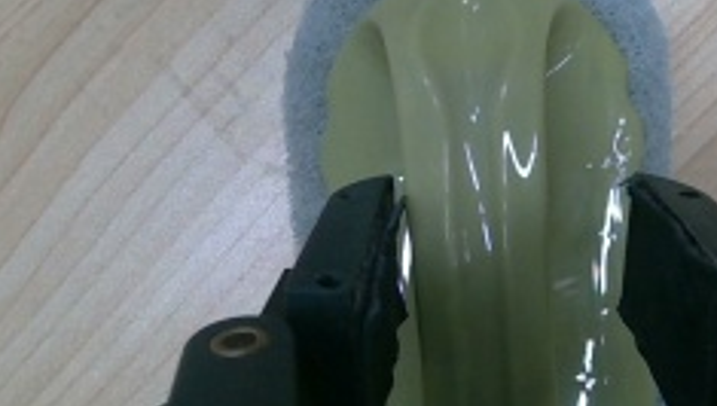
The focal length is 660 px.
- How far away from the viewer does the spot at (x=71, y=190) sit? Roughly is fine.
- That's 7 in.
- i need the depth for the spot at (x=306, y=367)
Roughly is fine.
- It's roughly 3 in from the lens.
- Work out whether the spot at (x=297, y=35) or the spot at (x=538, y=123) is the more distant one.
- The spot at (x=297, y=35) is further away.
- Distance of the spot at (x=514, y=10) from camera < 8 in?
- Yes
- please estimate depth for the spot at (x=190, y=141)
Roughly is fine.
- It's about 7 in away.
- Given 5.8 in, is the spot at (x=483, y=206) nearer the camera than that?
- Yes
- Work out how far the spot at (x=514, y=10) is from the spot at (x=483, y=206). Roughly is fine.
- About 1 in, straight-line.
